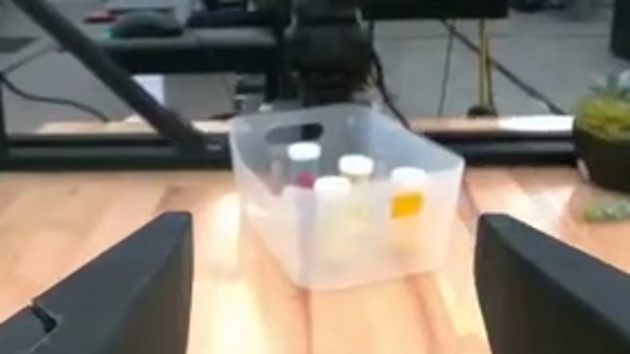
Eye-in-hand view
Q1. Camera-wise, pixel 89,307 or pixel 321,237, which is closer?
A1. pixel 89,307

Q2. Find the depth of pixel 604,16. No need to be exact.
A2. 5.63 metres

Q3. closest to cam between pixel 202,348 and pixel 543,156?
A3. pixel 202,348

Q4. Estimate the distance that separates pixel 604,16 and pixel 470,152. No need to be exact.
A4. 5.40 metres

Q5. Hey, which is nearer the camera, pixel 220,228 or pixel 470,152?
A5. pixel 220,228

